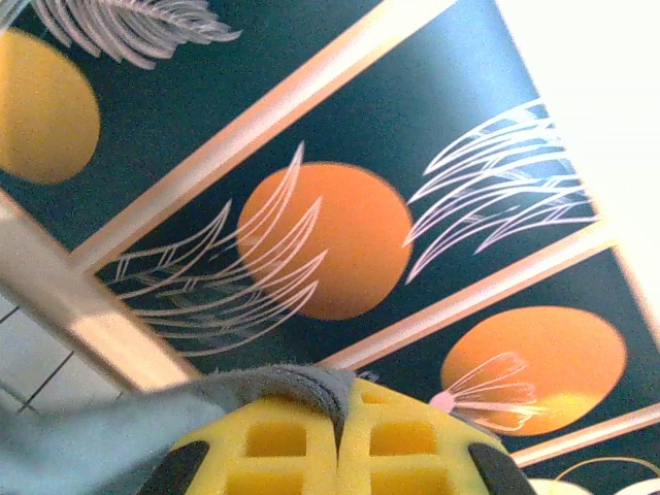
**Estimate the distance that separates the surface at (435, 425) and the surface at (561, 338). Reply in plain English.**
In the real scene, the surface at (435, 425) and the surface at (561, 338) are separated by 610 millimetres, point to point.

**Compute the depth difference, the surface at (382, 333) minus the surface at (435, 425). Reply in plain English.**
The depth gap between the surface at (435, 425) and the farther surface at (382, 333) is 529 millimetres.

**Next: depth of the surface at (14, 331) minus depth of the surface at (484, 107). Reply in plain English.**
Depth-wise, the surface at (14, 331) exceeds the surface at (484, 107) by 119 millimetres.

